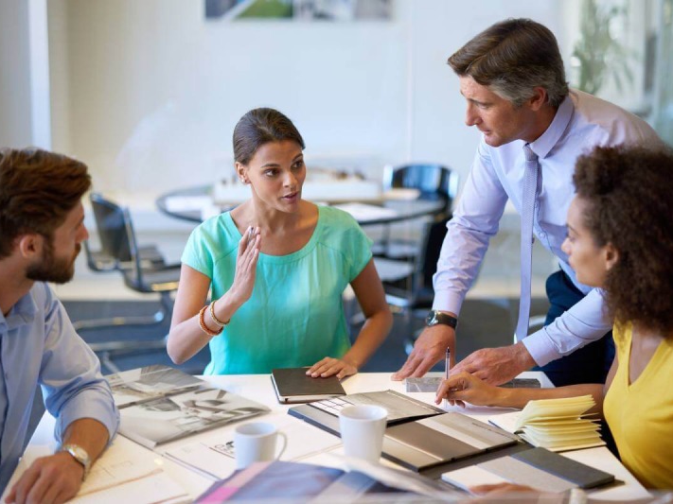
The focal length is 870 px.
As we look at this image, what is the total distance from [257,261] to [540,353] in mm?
744

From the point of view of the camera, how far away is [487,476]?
4.73 ft

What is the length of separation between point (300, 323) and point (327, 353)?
0.38 ft

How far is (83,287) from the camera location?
567cm

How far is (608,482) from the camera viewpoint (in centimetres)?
145

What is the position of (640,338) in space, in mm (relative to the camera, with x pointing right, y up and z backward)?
(571, -162, -1638)

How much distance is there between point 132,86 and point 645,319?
435 centimetres

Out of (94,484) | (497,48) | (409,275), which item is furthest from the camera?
(409,275)

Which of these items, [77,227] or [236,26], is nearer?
[77,227]

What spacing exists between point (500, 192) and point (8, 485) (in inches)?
61.9

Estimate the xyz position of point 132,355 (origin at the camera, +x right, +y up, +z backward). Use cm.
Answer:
(-110, -56, -473)

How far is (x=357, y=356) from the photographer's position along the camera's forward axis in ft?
7.52

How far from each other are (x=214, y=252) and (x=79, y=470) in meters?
0.91

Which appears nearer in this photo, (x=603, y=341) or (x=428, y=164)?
(x=603, y=341)

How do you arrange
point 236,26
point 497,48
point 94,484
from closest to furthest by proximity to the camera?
point 94,484 → point 497,48 → point 236,26

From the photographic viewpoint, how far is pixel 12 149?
5.01 feet

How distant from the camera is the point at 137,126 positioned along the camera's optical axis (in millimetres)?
5370

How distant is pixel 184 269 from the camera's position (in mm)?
2297

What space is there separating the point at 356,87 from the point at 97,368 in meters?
4.05

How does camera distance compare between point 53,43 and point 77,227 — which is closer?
point 77,227

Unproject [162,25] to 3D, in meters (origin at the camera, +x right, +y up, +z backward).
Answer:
(-1.05, 1.37, -5.26)

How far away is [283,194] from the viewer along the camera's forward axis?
224cm

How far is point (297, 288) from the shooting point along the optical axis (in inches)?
91.7
